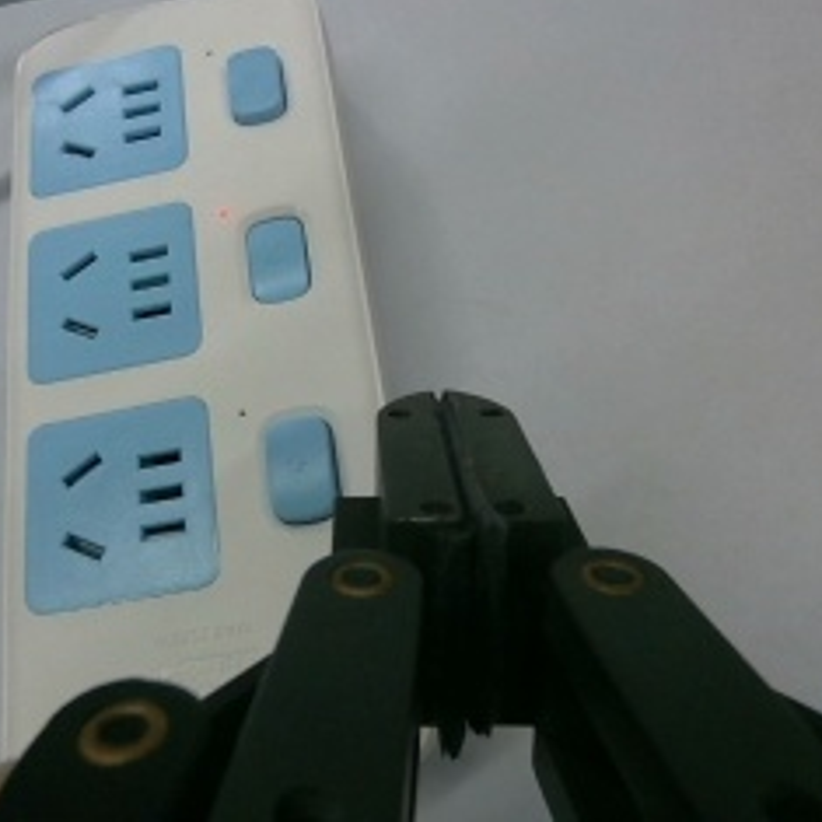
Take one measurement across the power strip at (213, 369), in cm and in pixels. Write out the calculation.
Real span ≈ 7.1 cm
Endpoints: (11, 366), (378, 372)
Span in pixels = sqrt((378 - 11)^2 + (372 - 366)^2) = 367 px
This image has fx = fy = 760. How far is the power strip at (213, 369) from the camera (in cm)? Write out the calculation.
Distance from the camera = focal length * real span / span in pixels = 760 * 7.1 / 367 = 14.7 cm
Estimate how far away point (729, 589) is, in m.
0.145
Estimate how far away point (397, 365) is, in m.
0.171
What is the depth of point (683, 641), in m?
0.062
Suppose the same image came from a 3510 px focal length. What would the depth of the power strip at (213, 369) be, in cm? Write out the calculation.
Distance from the camera = focal length * real span / span in pixels = 3510 * 7.1 / 367 = 67.9 cm
